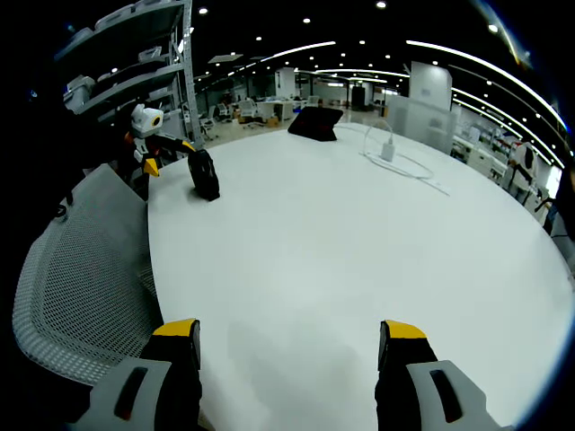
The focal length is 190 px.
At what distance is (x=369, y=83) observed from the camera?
4.21 m

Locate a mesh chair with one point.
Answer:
(82, 270)

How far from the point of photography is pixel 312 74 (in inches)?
174.05

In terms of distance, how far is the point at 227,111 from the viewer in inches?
149.02

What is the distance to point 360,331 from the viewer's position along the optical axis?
14.7cm

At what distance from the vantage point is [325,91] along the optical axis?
461.1 centimetres

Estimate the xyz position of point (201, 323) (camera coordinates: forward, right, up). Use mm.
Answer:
(154, -86, -93)

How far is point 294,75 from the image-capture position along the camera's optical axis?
4361 mm

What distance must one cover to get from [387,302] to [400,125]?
1229mm

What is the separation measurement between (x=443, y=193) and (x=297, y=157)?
381 millimetres

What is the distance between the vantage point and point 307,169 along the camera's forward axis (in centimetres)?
40.8

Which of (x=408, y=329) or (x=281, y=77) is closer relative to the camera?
(x=408, y=329)

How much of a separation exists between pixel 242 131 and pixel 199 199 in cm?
351.0

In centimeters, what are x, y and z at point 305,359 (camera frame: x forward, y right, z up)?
(13.1, 1.4, -11.0)

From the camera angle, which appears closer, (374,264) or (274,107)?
(374,264)

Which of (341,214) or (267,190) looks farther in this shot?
(267,190)

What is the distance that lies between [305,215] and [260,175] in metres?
0.17

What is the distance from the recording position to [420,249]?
0.715ft
